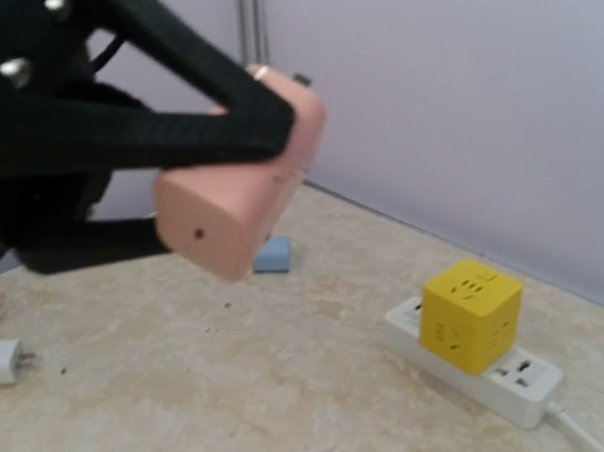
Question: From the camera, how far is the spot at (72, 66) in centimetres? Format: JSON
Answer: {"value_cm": 16.3}

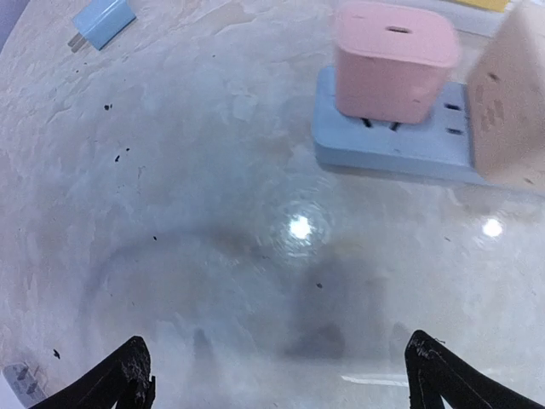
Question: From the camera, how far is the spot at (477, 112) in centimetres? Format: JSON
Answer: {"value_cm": 10.2}

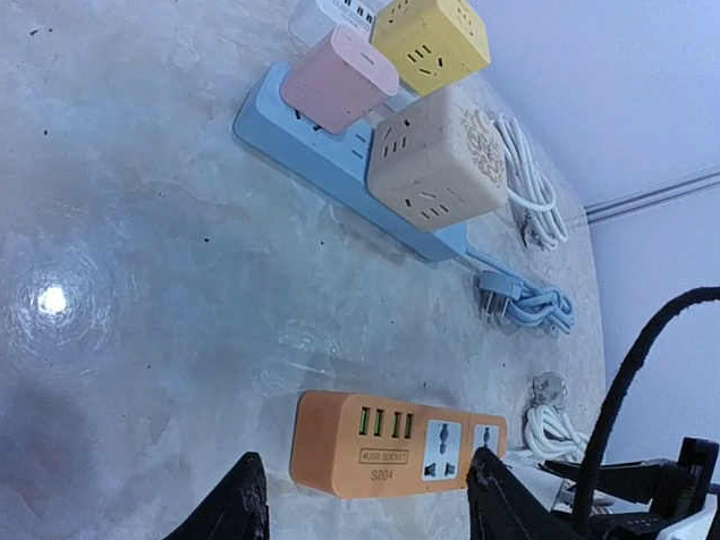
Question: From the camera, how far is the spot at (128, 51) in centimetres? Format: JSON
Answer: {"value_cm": 15.6}

